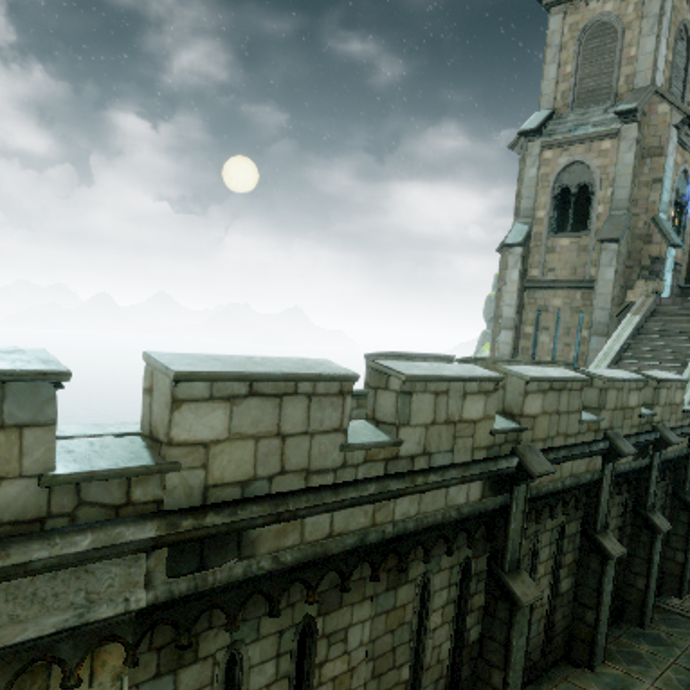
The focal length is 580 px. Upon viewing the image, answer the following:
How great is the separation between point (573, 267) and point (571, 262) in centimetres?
25

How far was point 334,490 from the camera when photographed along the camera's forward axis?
6167 millimetres

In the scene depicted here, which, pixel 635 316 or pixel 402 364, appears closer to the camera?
pixel 402 364

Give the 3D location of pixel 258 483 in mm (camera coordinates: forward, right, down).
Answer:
(5644, -852, 1394)

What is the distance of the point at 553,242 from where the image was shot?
24.8 metres

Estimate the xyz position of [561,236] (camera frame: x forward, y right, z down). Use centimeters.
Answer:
(2454, 917, -447)

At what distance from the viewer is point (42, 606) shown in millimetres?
4363

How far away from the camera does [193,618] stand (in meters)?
5.47

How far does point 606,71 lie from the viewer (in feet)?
80.2

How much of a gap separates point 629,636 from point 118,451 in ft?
42.4

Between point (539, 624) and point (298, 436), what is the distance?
303 inches

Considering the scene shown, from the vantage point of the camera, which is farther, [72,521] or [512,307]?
[512,307]

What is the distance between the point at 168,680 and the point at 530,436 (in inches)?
251

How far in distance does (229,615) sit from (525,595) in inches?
205

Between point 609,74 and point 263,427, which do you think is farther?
point 609,74

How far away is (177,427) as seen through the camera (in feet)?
16.5

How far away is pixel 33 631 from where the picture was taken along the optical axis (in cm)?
429

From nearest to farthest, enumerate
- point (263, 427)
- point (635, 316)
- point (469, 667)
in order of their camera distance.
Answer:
point (263, 427) → point (469, 667) → point (635, 316)

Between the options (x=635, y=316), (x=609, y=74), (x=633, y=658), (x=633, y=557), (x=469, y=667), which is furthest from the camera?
(x=609, y=74)

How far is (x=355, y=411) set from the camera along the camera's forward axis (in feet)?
37.1

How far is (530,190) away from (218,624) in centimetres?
2411

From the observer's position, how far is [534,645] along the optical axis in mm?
10577

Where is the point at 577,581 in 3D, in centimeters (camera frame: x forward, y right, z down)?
(1155, 483, 493)
